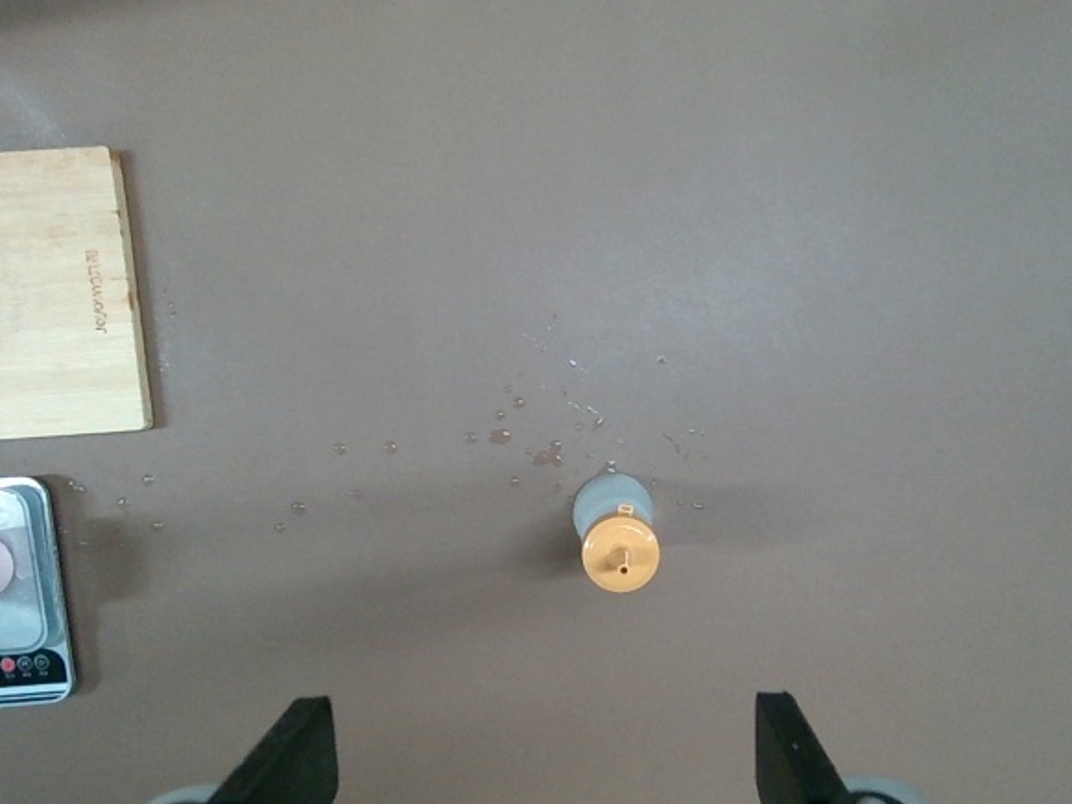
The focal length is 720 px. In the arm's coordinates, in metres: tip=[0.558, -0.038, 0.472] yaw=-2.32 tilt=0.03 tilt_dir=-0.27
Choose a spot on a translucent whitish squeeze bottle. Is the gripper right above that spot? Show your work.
Translucent whitish squeeze bottle: pixel (613, 504)
Going straight down, the gripper lands at: (586, 464)
Error right in the image ≈ 0.023 m
Error up in the image ≈ -0.017 m
Image right, in the arm's axes = (cos(yaw), sin(yaw)) = (cos(-2.32), sin(-2.32)) = (-0.681, -0.732)
Image up, in the arm's axes = (-sin(yaw), cos(yaw)) = (0.732, -0.681)
Move = error right × image right + error up × image up = 0.023 × (-0.681, -0.732) + (-0.017) × (0.732, -0.681) = (-0.028, -0.005) m
Target = tip + move = (0.558, -0.038) + (-0.028, -0.005) = (0.530, -0.043) m
Length of the move = √((-0.028)² + (-0.005)²) = 0.028 m
Lined up (within 0.02 m)? 0.028 ≥ 0.02, so no
